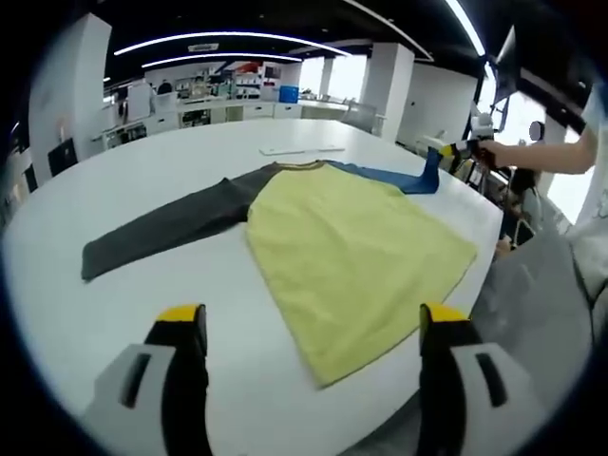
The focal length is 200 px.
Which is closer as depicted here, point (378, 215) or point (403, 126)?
point (378, 215)

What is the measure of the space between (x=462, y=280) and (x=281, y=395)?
0.301m

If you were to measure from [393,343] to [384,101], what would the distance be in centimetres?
465.0

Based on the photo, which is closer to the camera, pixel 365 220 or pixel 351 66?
pixel 365 220

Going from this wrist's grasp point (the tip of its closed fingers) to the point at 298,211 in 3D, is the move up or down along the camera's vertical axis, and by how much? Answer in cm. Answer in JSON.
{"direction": "up", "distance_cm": 7.3}

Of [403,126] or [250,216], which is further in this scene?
[403,126]

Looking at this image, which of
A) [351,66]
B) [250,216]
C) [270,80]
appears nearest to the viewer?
[250,216]

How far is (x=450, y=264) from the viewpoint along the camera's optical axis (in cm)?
27.3

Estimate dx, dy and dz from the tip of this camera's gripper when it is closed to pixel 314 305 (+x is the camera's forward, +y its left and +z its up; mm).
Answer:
(76, -6, -33)

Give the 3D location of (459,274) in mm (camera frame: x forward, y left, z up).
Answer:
(259, -241, -79)

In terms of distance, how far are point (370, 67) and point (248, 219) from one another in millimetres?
5010

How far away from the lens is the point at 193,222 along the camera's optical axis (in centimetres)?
26.9

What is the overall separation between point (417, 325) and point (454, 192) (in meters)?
0.567

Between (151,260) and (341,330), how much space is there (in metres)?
0.251

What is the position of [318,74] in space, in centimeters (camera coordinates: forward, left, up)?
(525.7, -23.0, 492.4)

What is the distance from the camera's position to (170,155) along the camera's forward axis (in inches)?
19.12

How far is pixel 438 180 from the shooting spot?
50.9cm

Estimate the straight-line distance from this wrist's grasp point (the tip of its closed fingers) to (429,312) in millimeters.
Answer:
76

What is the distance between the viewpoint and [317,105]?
261.8cm

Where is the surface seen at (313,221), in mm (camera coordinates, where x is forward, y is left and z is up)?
(305, -2, 6)

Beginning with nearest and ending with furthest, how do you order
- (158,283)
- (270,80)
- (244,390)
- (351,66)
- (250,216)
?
1. (244,390)
2. (158,283)
3. (250,216)
4. (270,80)
5. (351,66)

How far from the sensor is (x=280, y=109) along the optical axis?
218.6 centimetres

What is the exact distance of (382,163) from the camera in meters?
0.618

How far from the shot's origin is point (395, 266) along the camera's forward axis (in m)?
0.257

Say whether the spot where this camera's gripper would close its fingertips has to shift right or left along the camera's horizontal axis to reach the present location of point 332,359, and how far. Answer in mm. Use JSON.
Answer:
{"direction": "right", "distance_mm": 22}

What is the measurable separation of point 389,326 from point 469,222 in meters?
0.413

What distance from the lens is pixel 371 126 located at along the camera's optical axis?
102.33 inches
